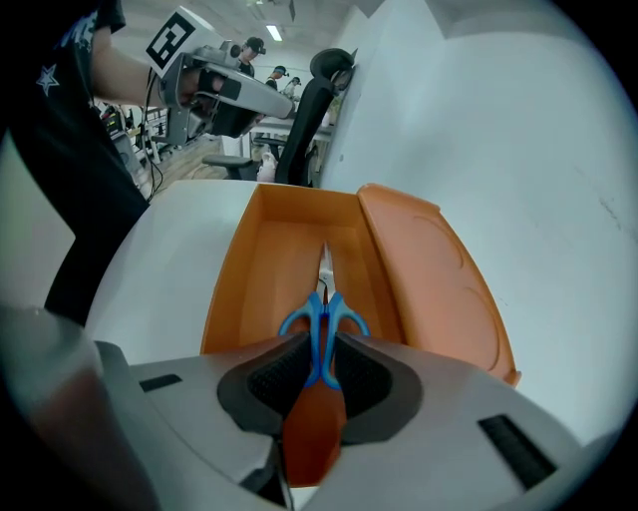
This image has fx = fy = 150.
excess range of the surface at 308,164 relative to the surface at 193,242 (cm) ... 61.9
range to the surface at 427,285 (cm) ... 13.5
the surface at 255,169 range from camera (cm) ... 86.1
more distant: the surface at 433,250 or the surface at 214,183 ... surface at 214,183
distance camera to the surface at 187,307 (cm) ... 14.0
